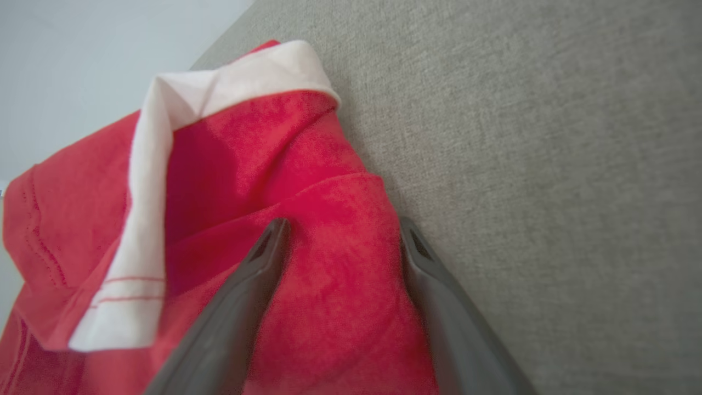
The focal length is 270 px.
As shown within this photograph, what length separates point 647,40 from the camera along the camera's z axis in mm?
58

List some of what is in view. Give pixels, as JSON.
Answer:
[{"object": "red garment", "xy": [219, 192]}]
